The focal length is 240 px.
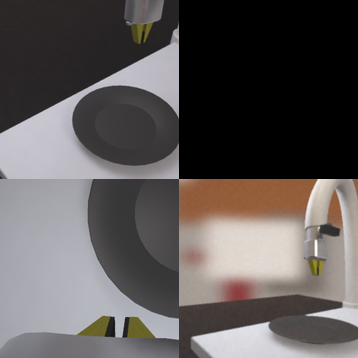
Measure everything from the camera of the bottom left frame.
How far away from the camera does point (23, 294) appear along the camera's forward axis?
28.5 centimetres

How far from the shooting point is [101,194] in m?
0.244

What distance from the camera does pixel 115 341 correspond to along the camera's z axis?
0.062m

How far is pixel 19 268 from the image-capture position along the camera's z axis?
0.924 feet

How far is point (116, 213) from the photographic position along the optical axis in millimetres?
250

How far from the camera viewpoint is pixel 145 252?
25.6 centimetres

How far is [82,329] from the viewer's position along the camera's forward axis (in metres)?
0.282

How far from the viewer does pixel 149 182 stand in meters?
0.247

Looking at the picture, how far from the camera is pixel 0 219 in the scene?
0.277 metres
